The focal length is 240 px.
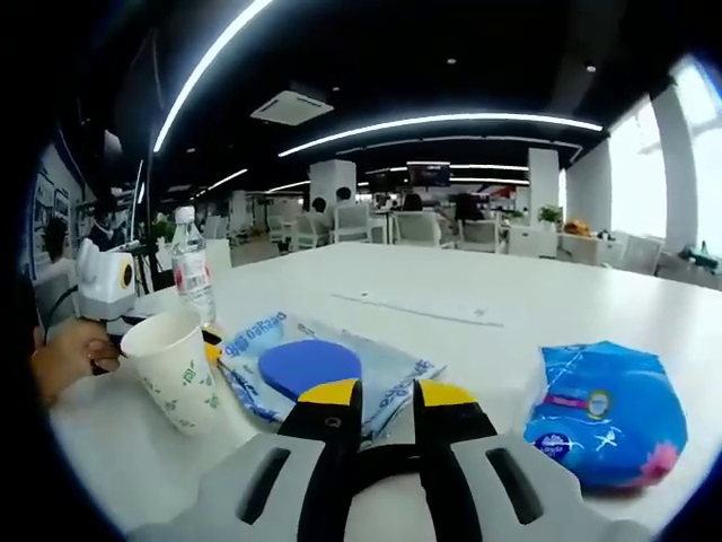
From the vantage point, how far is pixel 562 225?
2.568 m

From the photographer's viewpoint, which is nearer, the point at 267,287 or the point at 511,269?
the point at 267,287

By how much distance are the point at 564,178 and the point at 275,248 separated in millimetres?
7085

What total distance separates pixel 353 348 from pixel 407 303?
184 millimetres

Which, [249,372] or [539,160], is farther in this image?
[539,160]

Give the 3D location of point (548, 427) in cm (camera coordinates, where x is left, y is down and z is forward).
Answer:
(-9.3, 8.4, 8.8)

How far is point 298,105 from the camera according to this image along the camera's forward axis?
270.8 cm

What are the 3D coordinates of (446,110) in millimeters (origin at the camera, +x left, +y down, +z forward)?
(-1141, -2934, 3419)

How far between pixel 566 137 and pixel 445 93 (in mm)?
3138

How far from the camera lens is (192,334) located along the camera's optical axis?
0.114 m

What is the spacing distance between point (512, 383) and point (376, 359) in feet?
0.438

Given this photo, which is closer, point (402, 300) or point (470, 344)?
point (470, 344)

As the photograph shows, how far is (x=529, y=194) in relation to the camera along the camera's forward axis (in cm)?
462.3

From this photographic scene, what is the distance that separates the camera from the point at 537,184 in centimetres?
444.6

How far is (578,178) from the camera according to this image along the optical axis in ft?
12.223

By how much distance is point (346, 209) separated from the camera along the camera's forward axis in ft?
10.507

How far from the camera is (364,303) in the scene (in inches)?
15.65

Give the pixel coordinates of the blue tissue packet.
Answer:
[604, 412]
